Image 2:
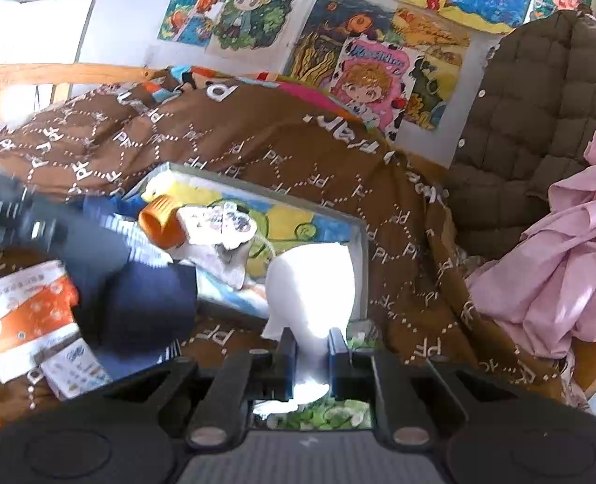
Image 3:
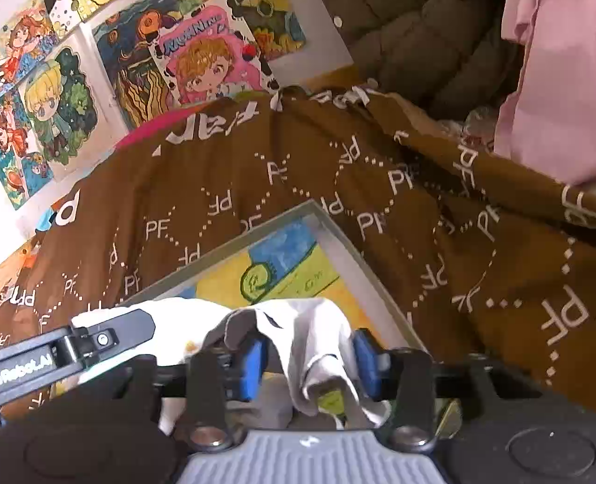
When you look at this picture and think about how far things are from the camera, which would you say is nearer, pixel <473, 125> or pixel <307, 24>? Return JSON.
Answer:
{"answer": "pixel <473, 125>"}
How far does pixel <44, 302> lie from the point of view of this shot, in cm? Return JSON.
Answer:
{"answer_cm": 40}
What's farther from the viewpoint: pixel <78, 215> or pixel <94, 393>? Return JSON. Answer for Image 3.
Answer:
{"answer": "pixel <78, 215>"}
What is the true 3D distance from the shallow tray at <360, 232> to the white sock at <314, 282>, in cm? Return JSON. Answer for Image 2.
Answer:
{"answer_cm": 42}
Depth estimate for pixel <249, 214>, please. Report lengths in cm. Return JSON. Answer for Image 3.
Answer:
{"answer_cm": 38}
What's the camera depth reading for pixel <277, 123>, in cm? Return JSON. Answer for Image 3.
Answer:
{"answer_cm": 42}
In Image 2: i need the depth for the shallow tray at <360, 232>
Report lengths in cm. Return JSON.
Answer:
{"answer_cm": 55}
